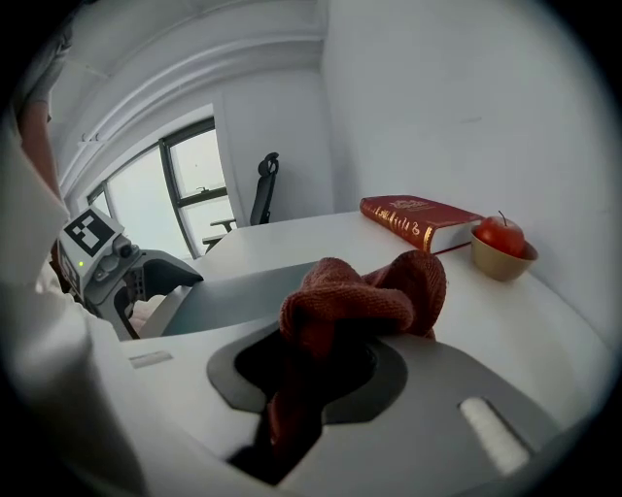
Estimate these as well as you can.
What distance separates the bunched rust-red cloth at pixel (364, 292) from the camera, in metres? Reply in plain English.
That's 0.067 m.
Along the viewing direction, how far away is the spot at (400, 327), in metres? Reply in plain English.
The camera is 0.069 m from the spot at (400, 327).
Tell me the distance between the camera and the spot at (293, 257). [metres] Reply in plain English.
I'd say 0.265 m.
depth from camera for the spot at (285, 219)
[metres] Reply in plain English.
I'd say 1.542 m.
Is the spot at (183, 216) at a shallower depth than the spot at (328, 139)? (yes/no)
no
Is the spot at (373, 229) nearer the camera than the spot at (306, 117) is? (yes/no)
yes
